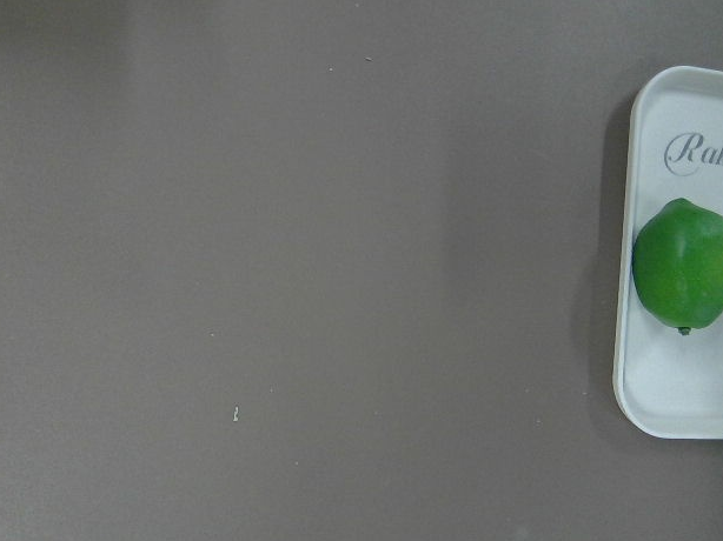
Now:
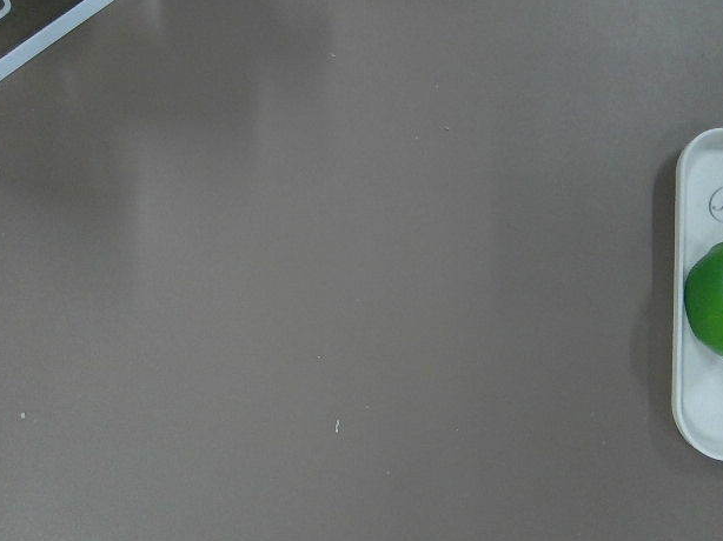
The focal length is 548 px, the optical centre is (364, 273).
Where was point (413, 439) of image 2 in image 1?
[326, 424]
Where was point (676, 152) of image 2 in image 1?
[632, 92]
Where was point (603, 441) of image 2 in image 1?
[538, 420]
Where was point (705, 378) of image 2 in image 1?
[650, 349]
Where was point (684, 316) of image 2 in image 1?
[631, 282]
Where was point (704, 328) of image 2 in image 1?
[652, 296]
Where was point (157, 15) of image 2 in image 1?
out of view
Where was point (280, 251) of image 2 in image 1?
[163, 206]
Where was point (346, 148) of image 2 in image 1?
[245, 79]
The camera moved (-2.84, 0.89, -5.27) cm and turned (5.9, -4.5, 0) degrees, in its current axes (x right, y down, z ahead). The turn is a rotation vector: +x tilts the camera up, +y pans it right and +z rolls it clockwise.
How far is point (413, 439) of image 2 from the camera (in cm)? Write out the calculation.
Same point in image 1: (326, 424)
Lens distortion: small
Corrected for the turn = (326, 424) rotated by (-5.9, 4.5, 0) degrees = (369, 486)
Parallax in y = 486 - 439 = 47 px
Pixels from centre = 486 - 273 = 213 px
Depth = (focal length * move down - pixels from centre * move ahead) / parallax = (548 * 0.89 - 213 * (-5.27)) / 47 = (487.72 - (-1122.51)) / 47 = 1610.23 / 47 = 34.3 cm
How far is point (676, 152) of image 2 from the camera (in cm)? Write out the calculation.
Same point in image 1: (632, 92)
Lens distortion: small
Corrected for the turn = (632, 92) rotated by (-5.9, 4.5, 0) degrees = (679, 147)
Parallax in y = 147 - 152 = -5 px, too small to triangulate
Estimated depth: about 37.9 cm
